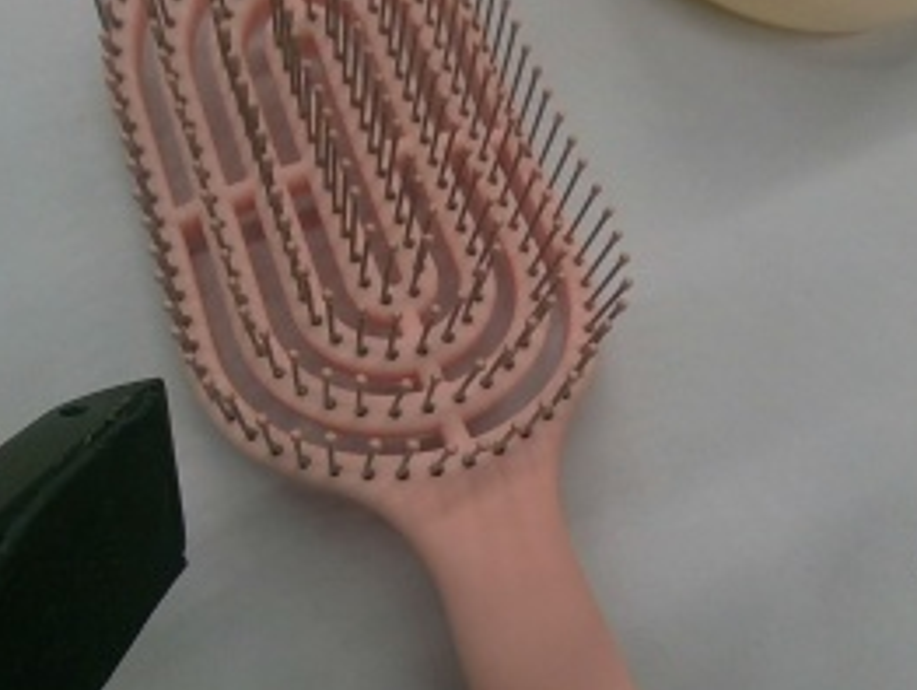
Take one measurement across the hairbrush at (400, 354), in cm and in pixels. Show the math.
True span ≈ 7.9 cm
Edge pixels: (210, 413), (628, 284)
Span in the image = √((628 - 210)² + (413 - 284)²) = 437 px
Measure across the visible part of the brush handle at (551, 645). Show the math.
True span ≈ 2.1 cm
Edge pixels: (467, 677), (606, 626)
Span in the image = √((606 - 467)² + (677 - 626)²) = 148 px
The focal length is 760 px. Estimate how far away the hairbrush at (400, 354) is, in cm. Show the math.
Distance from the camera = focal length · true span / span in the image = 760 · 7.9 / 437 = 13.7 cm
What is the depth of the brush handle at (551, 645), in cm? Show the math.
Distance from the camera = focal length · true span / span in the image = 760 · 2.1 / 148 = 10.8 cm
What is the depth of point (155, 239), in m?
0.135
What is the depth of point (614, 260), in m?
0.147
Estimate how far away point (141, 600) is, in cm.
8.4
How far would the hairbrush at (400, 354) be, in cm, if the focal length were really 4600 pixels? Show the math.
Distance from the camera = focal length · true span / span in the image = 4600 · 7.9 / 437 = 83.2 cm
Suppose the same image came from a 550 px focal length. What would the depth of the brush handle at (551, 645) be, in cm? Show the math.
Distance from the camera = focal length · true span / span in the image = 550 · 2.1 / 148 = 7.8 cm
